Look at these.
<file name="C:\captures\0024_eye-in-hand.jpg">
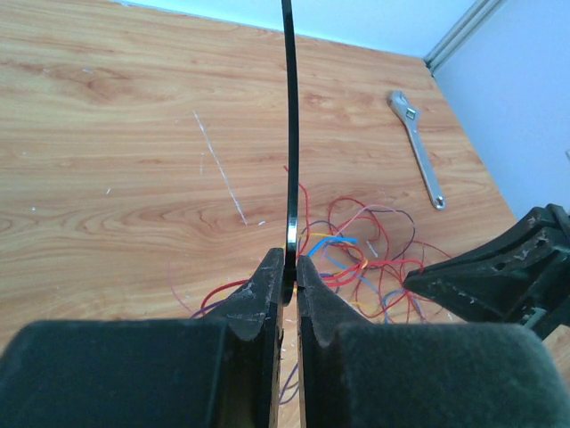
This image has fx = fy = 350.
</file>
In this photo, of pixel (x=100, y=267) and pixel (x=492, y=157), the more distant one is pixel (x=492, y=157).
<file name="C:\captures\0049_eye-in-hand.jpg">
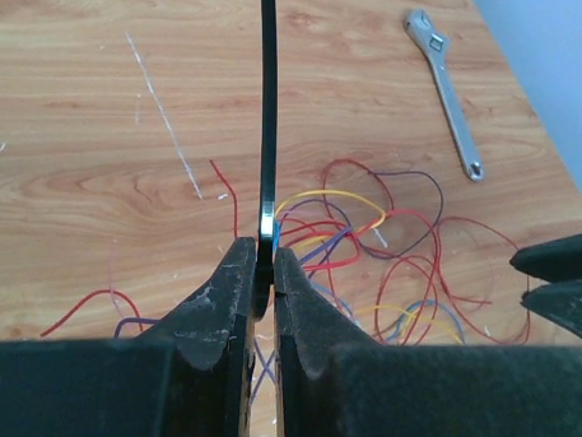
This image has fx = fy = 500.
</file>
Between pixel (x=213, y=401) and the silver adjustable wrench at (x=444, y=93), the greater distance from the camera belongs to the silver adjustable wrench at (x=444, y=93).
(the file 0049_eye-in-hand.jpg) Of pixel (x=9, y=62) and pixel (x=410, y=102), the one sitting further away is pixel (x=410, y=102).
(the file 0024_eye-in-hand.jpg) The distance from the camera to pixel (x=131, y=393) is 31 mm.
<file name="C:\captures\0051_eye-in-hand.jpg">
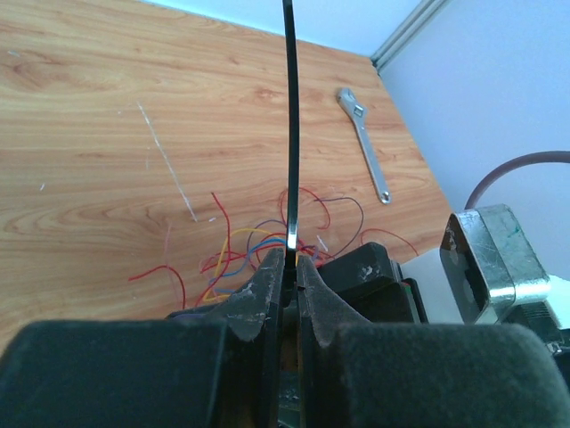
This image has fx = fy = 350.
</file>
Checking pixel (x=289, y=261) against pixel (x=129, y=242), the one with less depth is pixel (x=289, y=261).
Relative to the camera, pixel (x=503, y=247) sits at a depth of 133 mm.
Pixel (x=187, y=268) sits 360 mm from the camera.
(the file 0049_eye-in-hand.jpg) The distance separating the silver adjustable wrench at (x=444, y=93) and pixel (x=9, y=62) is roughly 475 mm.
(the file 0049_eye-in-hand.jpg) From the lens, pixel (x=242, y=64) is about 476 mm away.
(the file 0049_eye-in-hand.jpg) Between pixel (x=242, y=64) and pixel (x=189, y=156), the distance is 126 mm.
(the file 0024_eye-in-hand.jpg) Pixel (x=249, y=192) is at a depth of 422 mm.
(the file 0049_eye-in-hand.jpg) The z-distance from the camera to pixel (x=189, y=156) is 405 mm.
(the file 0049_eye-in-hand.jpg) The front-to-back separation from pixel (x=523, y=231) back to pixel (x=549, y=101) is 178 mm.
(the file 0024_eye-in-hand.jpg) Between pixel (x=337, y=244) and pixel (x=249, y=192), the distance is 129 mm.
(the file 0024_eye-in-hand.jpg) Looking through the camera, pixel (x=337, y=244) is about 444 mm away.
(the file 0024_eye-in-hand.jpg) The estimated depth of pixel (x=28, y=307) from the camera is 279 mm.
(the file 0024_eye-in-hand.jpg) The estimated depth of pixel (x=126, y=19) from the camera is 463 mm.
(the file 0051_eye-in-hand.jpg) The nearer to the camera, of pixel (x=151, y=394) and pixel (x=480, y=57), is pixel (x=151, y=394).
